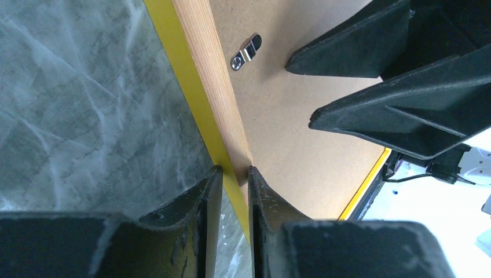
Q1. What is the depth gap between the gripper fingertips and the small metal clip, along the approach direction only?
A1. 1.3 inches

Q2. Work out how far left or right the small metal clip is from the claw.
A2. right by 0.2 inches

